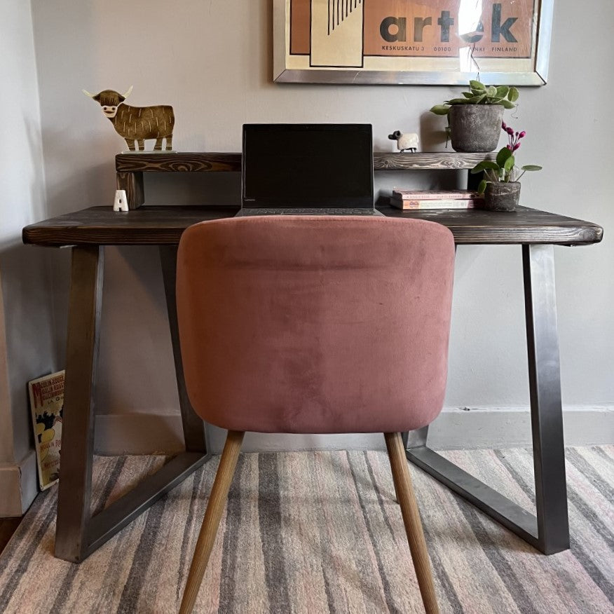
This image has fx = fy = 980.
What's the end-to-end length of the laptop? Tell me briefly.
The overall length of the laptop works out to 1 foot.

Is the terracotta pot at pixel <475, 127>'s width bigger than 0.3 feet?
yes

